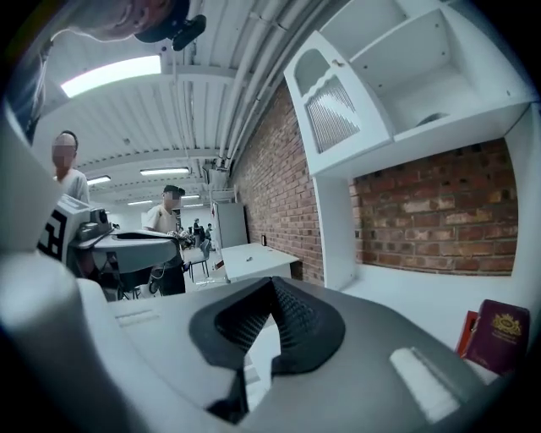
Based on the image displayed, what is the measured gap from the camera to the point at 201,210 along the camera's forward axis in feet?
12.720

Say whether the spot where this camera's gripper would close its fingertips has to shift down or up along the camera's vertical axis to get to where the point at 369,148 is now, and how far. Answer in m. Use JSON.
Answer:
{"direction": "up", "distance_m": 0.223}

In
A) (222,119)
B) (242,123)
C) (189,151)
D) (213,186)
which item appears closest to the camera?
(242,123)

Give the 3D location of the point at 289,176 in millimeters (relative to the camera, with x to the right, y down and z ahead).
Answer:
(149, -342, 1097)

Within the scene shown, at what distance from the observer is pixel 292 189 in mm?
1077

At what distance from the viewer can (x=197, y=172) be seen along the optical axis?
3521 millimetres

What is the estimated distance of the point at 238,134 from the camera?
5.777 feet

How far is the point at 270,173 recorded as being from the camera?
140.8cm

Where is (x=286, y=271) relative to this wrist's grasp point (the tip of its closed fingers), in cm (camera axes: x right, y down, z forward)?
(12.6, 41.7, 89.8)

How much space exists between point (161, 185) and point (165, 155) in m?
1.823

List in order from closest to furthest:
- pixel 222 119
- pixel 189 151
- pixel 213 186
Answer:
pixel 222 119 < pixel 189 151 < pixel 213 186

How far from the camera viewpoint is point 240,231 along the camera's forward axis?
2311mm

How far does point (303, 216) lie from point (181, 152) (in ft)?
9.799

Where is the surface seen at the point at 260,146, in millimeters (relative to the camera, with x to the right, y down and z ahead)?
(-155, -898, 1561)

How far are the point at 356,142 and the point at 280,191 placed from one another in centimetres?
98.8

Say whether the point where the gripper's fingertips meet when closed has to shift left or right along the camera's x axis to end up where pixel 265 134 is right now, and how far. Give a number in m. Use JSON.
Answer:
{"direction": "left", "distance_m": 0.086}

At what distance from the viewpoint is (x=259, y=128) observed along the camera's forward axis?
5.080ft

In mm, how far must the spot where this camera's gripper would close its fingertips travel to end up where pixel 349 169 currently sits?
475

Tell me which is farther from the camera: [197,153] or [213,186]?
[213,186]

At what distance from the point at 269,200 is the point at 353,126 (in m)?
1.253

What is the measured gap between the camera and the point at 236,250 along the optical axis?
162.1cm

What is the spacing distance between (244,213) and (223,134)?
4.801 ft

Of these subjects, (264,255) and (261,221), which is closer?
(264,255)

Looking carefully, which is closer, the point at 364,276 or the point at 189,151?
the point at 364,276

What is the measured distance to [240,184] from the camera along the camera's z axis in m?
2.605

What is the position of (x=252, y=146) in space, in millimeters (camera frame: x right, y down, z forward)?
(-315, -1062, 1838)

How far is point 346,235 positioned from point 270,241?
115.0 cm
